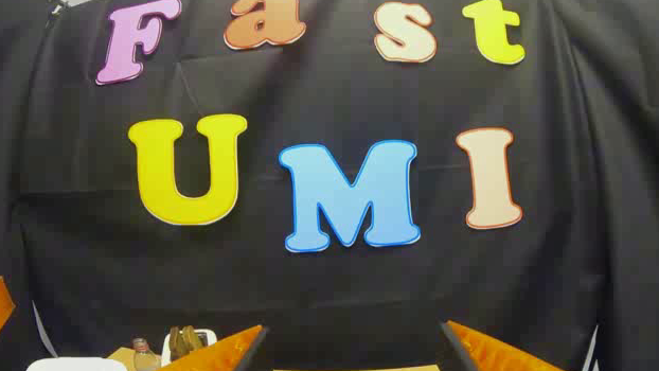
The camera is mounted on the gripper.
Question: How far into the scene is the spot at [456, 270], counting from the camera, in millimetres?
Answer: About 832mm.

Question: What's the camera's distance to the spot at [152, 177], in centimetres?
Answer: Roughly 81.4cm.

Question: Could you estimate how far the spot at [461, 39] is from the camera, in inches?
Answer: 35.9in, roughly.

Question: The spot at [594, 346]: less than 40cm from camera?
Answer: No.

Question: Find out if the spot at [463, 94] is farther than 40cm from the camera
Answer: Yes.

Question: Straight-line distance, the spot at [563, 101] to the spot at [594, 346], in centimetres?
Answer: roughly 88.8cm

